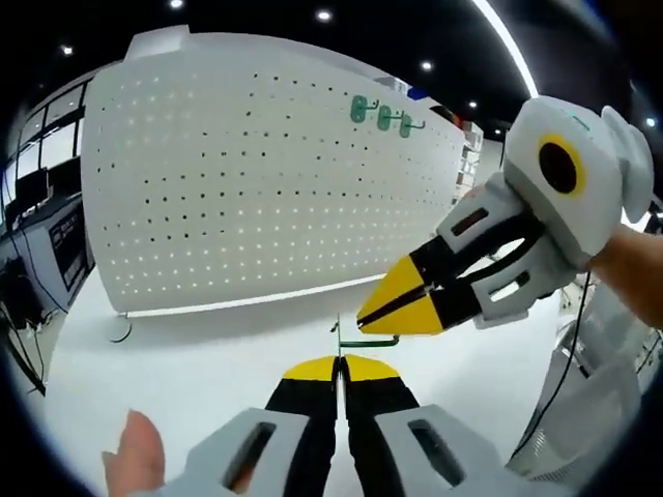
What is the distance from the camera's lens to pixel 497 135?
3.707 metres

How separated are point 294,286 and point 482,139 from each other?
18.187 feet

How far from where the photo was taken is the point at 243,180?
24.7cm

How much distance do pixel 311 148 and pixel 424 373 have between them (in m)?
0.343

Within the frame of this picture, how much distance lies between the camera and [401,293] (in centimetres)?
11.7

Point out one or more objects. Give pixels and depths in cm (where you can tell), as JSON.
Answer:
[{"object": "small green hook assembly", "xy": [363, 344]}, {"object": "white perforated mounting plate", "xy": [249, 176], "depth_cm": 24.8}]

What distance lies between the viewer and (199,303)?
0.285 m

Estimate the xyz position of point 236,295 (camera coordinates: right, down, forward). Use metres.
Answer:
(-0.157, 0.066, 0.314)

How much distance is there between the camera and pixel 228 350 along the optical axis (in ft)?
0.789

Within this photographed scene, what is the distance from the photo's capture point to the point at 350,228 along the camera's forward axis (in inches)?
14.47

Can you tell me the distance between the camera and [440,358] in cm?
27.7

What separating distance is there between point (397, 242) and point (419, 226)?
7.0 cm

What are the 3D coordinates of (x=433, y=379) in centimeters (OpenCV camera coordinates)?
(13.1, 17.1, 24.1)

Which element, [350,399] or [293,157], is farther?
[293,157]

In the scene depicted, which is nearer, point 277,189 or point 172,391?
point 172,391

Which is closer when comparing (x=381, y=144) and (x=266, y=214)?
(x=266, y=214)

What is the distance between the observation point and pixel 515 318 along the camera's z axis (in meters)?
0.081

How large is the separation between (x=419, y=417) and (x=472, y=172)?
5.115m
